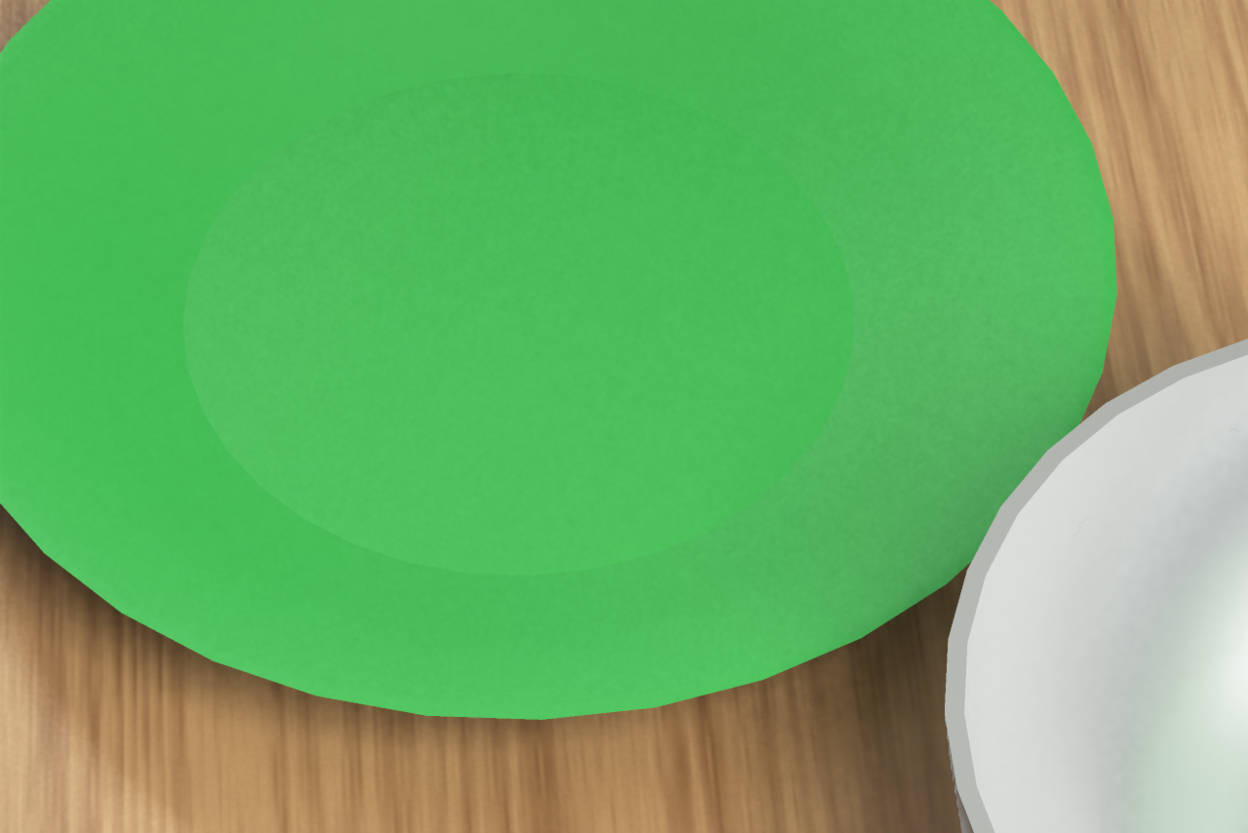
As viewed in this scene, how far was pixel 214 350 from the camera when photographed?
30.50 inches

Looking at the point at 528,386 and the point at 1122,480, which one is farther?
the point at 528,386

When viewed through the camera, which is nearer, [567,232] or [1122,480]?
[1122,480]

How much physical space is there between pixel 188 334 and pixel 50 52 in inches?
2.46

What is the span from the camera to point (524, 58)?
821 millimetres

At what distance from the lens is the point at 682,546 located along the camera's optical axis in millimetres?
746

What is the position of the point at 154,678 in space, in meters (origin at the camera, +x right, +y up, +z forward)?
(-0.079, -0.044, 0.732)

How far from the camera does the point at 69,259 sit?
777 millimetres

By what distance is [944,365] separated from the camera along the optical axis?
76.5cm

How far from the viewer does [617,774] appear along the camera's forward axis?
0.720m

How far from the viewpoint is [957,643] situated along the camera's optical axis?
0.662 metres

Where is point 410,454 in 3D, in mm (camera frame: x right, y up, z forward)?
(-37, -7, 760)

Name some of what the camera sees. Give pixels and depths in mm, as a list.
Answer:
- plate (534, 329): 779 mm

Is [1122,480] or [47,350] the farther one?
[47,350]

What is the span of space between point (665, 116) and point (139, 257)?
10.4 centimetres

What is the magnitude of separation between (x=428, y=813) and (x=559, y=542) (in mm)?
58

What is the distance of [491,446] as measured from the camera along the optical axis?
76.1cm

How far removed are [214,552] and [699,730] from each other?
0.088 metres
